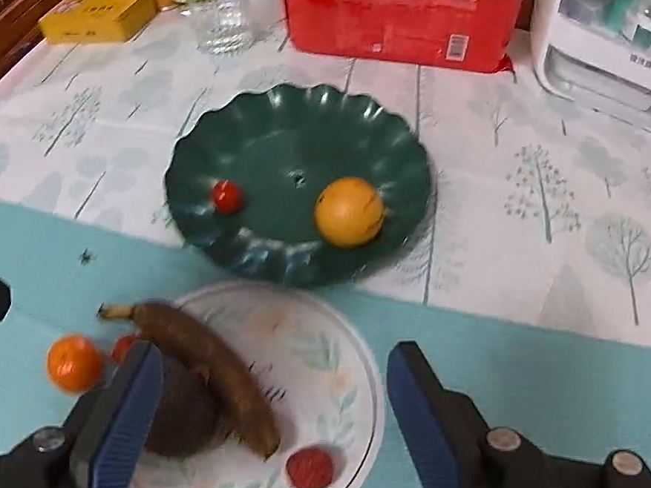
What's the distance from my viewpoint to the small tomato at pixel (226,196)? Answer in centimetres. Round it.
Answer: ~39 centimetres
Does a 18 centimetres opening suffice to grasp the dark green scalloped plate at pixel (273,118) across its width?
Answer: no
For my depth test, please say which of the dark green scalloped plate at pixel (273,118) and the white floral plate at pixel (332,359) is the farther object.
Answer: the dark green scalloped plate
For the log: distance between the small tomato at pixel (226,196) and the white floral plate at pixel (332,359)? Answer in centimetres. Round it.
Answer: ~17 centimetres
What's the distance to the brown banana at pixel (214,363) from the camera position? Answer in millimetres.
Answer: ~296 millimetres
